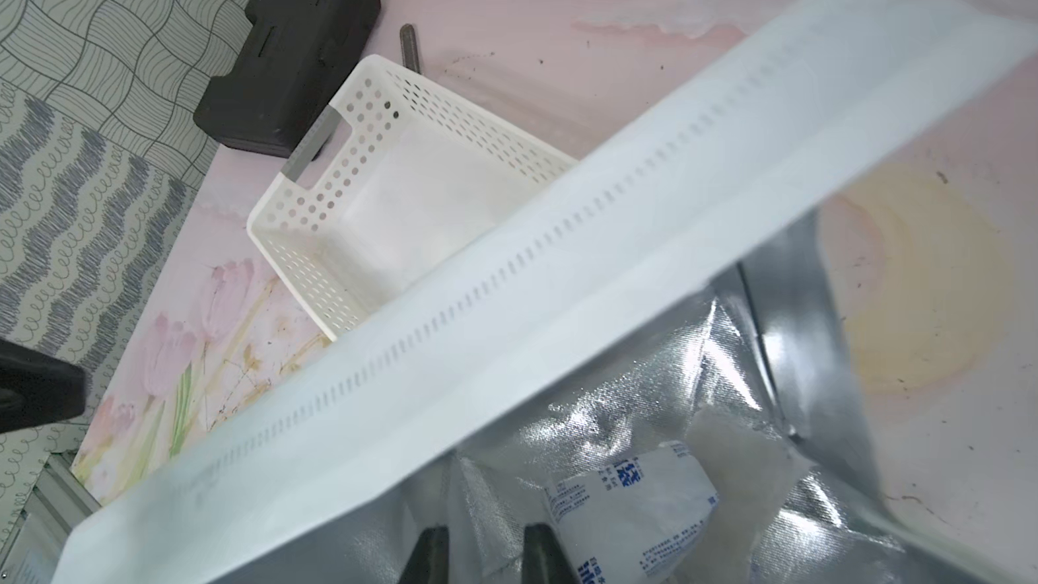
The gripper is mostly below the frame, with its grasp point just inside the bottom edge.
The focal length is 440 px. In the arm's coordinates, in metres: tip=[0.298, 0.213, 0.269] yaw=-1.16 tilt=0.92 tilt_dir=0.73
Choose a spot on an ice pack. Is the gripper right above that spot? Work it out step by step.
Ice pack: at (630, 527)
Spot straight below the gripper: (607, 513)
Gap right in the picture ≈ 0.012 m
Gap up in the picture ≈ -0.007 m
Picture right, in the arm's axes = (cos(yaw), sin(yaw)) = (cos(-1.16), sin(-1.16)) = (0.399, -0.917)
Picture up, in the arm's axes = (-sin(yaw), cos(yaw)) = (0.917, 0.399)
Move = gap right · picture right + gap up · picture up = 0.012 · (0.399, -0.917) + (-0.007) · (0.917, 0.399) = (-0.002, -0.014) m
Target = tip + move = (0.298, 0.213) + (-0.002, -0.014) = (0.296, 0.199) m
Distance to move = √((-0.002)² + (-0.014)²) = 0.014 m
Lined up (within 0.02 m)? 0.014 < 0.02, so yes
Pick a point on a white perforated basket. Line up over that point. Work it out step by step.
White perforated basket: at (401, 205)
Spot straight below the gripper: (607, 513)
Gap right in the picture ≈ -0.196 m
Gap up in the picture ≈ 0.277 m
Picture right, in the arm's axes = (cos(yaw), sin(yaw)) = (cos(-1.16), sin(-1.16)) = (0.399, -0.917)
Picture up, in the arm's axes = (-sin(yaw), cos(yaw)) = (0.917, 0.399)
Move = gap right · picture right + gap up · picture up = -0.196 · (0.399, -0.917) + 0.277 · (0.917, 0.399) = (0.176, 0.290) m
Target = tip + move = (0.298, 0.213) + (0.176, 0.290) = (0.474, 0.503) m
Distance to move = √(0.176² + 0.290²) = 0.339 m
Lined up already (within 0.02 m)? 0.339 ≥ 0.02, so no
